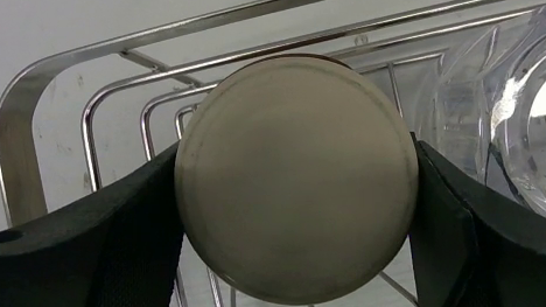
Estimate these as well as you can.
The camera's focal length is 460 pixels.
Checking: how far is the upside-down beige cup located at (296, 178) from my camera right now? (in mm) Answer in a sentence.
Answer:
The depth of the upside-down beige cup located at (296, 178) is 111 mm.
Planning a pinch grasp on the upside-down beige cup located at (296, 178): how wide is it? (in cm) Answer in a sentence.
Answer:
The physical width of the upside-down beige cup located at (296, 178) comes out to 6 cm.
